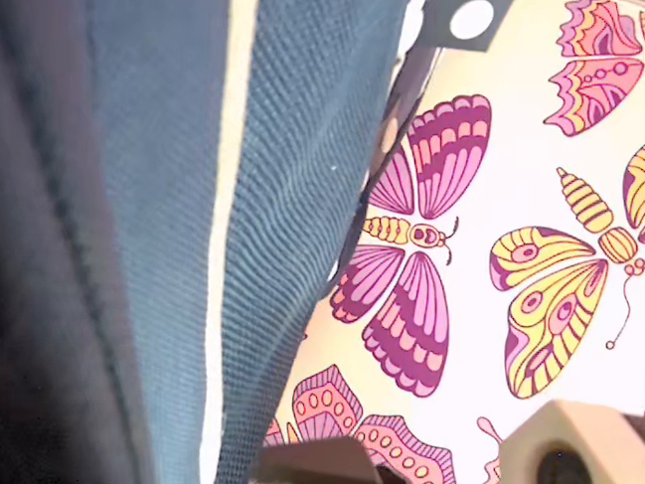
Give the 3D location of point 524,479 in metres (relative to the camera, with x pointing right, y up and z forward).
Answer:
(0.051, -0.061, 0.217)

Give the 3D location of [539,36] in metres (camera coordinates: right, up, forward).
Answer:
(0.237, 0.228, 0.866)

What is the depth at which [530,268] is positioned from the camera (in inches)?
32.47

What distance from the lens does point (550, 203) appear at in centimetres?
83.4

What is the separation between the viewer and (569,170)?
837mm

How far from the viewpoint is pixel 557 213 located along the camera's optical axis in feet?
2.728

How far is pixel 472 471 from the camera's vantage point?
794mm

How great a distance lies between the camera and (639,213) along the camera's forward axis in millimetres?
824

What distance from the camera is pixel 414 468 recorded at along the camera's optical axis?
31.44 inches

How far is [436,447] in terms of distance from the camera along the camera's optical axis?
0.801m

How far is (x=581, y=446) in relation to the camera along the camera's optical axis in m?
0.200

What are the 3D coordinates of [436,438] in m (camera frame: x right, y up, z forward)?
(0.108, -0.194, 0.803)
